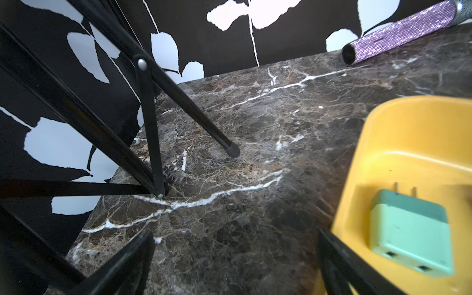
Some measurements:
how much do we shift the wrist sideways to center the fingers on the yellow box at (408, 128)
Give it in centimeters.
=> Just about 19 cm to the right.
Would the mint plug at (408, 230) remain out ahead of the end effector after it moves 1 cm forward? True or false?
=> True
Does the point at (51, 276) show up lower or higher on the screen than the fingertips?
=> The point at (51, 276) is lower in the camera image.
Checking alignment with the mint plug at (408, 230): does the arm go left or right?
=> Pretty sure it's right.
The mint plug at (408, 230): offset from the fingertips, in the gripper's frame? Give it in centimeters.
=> The gripper should go 14 cm to the right, 3 cm down and 3 cm forward.
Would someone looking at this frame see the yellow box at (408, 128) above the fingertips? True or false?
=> True.
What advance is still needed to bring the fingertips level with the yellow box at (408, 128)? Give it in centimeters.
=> The yellow box at (408, 128) is 10 cm ahead.
